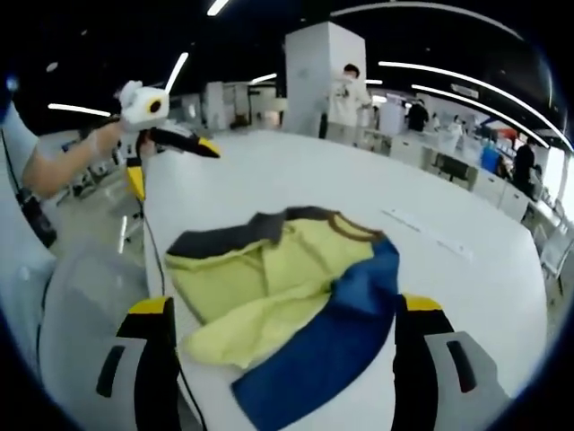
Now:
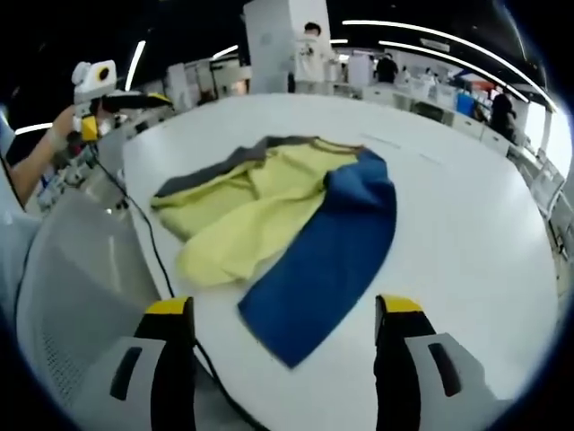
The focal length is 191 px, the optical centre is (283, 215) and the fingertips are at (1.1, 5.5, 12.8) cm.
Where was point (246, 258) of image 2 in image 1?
[245, 351]
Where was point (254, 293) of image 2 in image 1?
[248, 378]
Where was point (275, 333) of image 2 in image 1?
[261, 412]
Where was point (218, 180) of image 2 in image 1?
[232, 254]
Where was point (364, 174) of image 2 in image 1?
[373, 275]
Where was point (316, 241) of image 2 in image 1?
[309, 344]
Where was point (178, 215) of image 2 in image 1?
[189, 284]
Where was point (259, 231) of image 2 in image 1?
[260, 327]
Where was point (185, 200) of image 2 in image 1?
[197, 268]
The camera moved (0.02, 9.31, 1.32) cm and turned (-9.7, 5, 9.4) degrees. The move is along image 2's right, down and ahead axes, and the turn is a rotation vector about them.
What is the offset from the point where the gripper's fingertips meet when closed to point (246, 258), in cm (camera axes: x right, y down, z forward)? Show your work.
Same point in image 1: (245, 351)
Lens distortion: too large to triangulate
Estimated depth ≈ 18.7 cm
Right of the camera ≈ -3.8 cm
Down from the camera ≈ 4.3 cm
Offset = (right, down, depth) - fingertips = (-3.8, 4.3, 18.7) - (1.1, 5.5, 12.8) = (-4.9, -1.2, 5.9) cm
Between the fingers? no
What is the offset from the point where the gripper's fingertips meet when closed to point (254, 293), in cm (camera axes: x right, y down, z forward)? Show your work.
Same point in image 1: (248, 378)
Lens distortion: too large to triangulate
Estimated depth ≈ 17.6 cm
Right of the camera ≈ -2.9 cm
Down from the camera ≈ 7.6 cm
Offset = (right, down, depth) - fingertips = (-2.9, 7.6, 17.6) - (1.1, 5.5, 12.8) = (-4.0, 2.1, 4.8) cm
Between the fingers? no
